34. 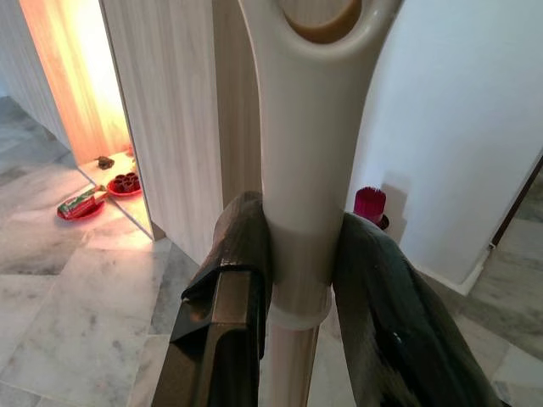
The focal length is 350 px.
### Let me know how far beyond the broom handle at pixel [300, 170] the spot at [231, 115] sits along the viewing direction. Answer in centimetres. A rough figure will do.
58

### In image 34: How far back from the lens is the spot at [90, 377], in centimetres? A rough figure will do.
81

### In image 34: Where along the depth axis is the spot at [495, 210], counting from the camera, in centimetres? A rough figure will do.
81

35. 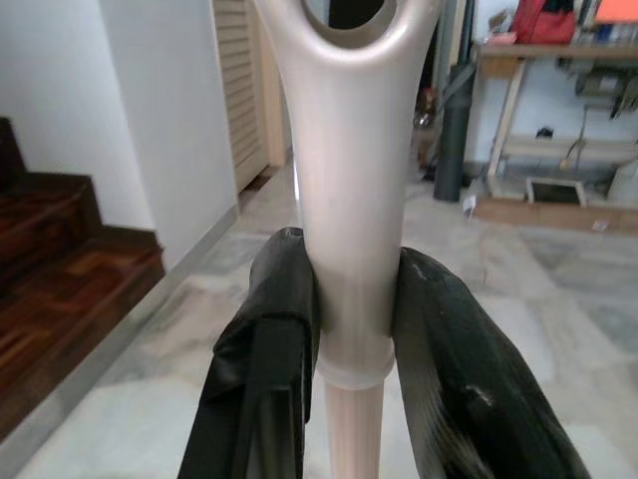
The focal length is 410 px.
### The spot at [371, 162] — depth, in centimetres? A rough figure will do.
7

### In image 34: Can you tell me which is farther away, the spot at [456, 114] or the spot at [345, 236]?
spot at [456, 114]

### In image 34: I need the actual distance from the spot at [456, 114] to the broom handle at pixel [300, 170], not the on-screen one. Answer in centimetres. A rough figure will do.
84

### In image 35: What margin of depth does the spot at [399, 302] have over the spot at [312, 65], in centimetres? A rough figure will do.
3

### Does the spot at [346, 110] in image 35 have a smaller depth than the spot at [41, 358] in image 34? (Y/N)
Y

